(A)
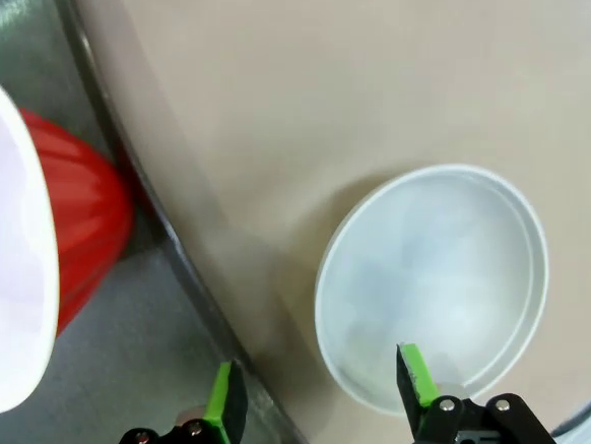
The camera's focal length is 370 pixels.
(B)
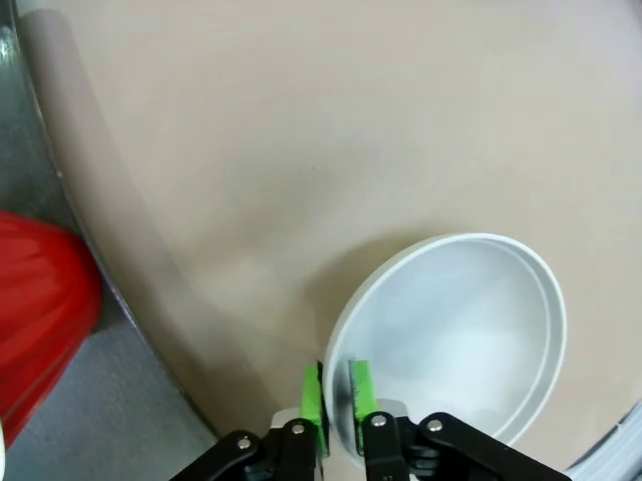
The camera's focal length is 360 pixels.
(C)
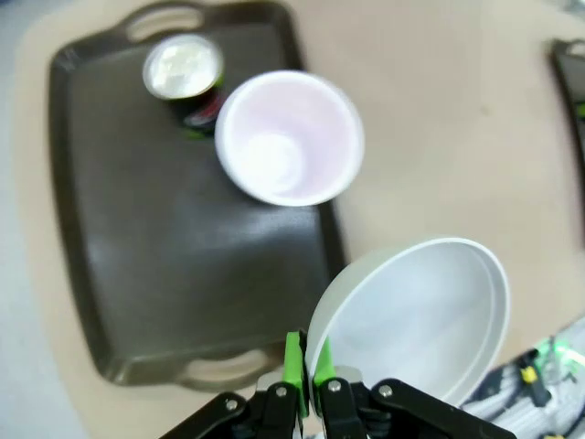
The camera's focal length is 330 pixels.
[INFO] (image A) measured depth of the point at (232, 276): 16.5 centimetres
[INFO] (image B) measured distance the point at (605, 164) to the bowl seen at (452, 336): 17.5 centimetres
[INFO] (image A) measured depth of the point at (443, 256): 17.2 centimetres
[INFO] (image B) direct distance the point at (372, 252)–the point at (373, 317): 2.9 centimetres
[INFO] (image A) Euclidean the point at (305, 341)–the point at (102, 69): 16.0 centimetres
